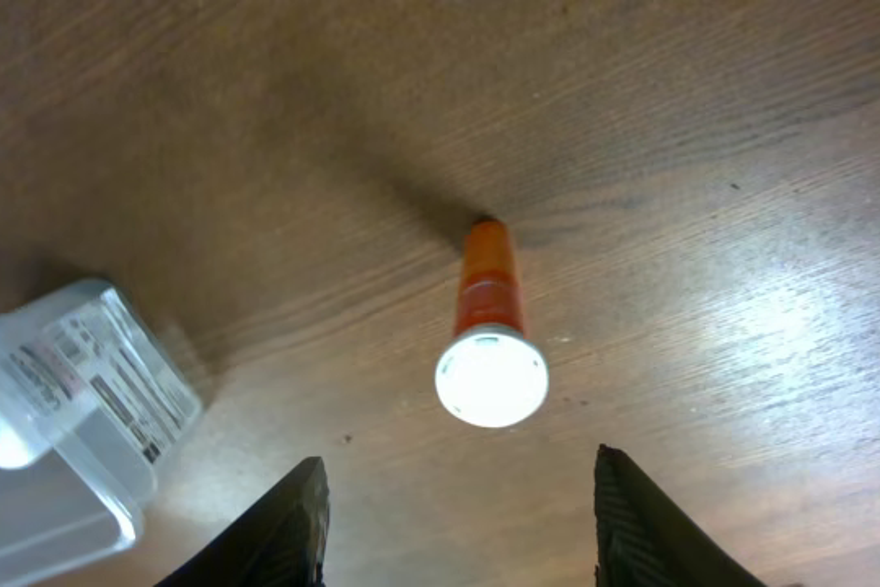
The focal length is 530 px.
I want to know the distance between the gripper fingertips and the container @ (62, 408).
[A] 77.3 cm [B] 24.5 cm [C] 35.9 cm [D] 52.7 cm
[B]
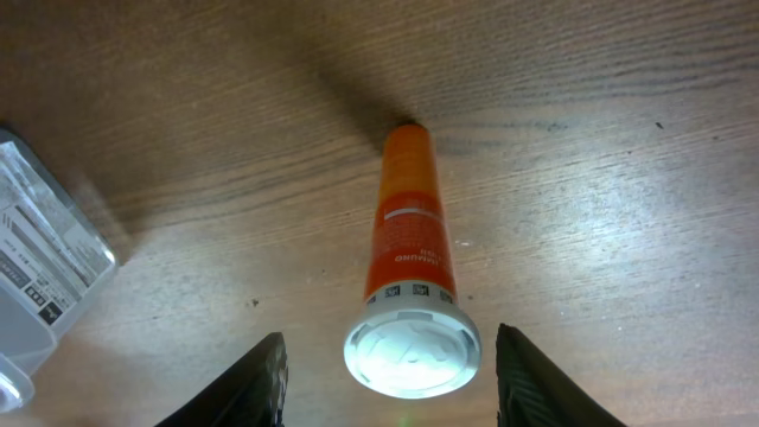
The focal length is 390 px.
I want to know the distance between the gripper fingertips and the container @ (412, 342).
1.0 cm
